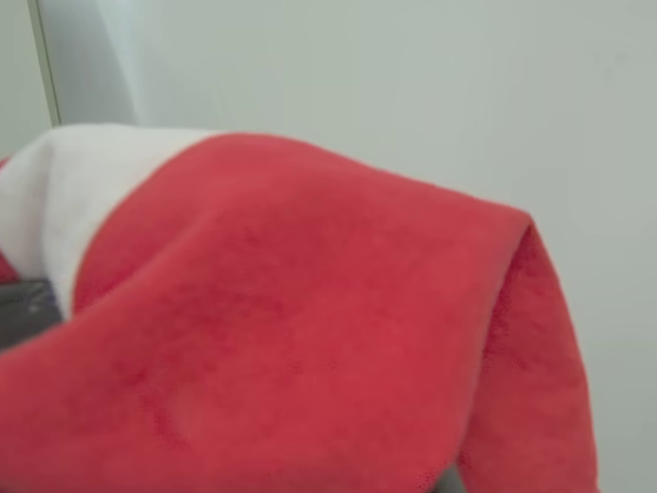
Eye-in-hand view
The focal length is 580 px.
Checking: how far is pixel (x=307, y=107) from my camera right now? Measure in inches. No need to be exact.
27 in
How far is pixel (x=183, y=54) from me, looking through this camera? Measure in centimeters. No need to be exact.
80 cm
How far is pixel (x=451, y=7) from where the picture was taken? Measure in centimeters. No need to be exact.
52 cm
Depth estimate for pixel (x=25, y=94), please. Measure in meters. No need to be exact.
0.64 m
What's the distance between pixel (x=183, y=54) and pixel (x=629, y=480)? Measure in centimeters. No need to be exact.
74 cm
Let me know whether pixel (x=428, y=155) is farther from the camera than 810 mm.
no
